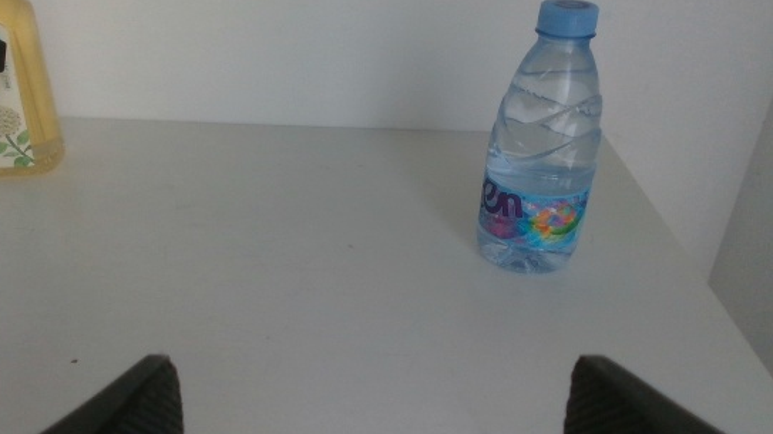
The along-axis distance from the fingertips to the blue cap works out to 262 millimetres.
The lateral correction needed for the blue cap is to the right.
The vertical component of the blue cap's offset from the gripper axis, in the wrist image, is 57 millimetres up.
The bottle at (547,134) sits 379 millimetres from the camera.
I need to move sideways to line up with the bottle at (547,134), and the move is 112 millimetres right.
